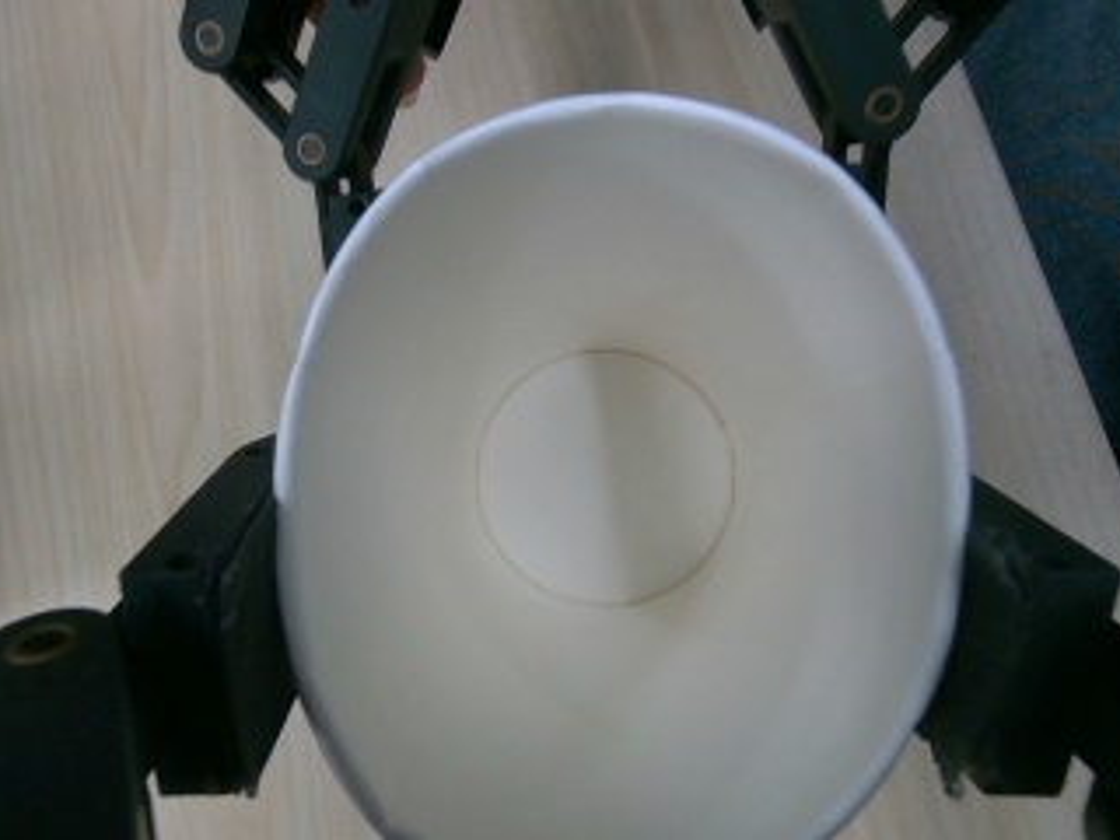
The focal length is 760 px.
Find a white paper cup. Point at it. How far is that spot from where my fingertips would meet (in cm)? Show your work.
Where the fingertips would meet: at (583, 464), depth ≈ 11.2 cm
White paper cup: at (614, 474), depth ≈ 14.7 cm
Forward = object depth − fingertip depth = 14.7 − 11.2 = 3.5 cm
Right of the fingertips ≈ 0.9 cm
Down from the fingertips ≈ 0.4 cm
Straight-line distance = √(forward² + right² + down²) = √(3.5² + 0.9² + 0.4²) = 3.6 cm
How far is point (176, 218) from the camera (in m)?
0.26
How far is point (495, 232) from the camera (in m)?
0.09
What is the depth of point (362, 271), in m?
0.08
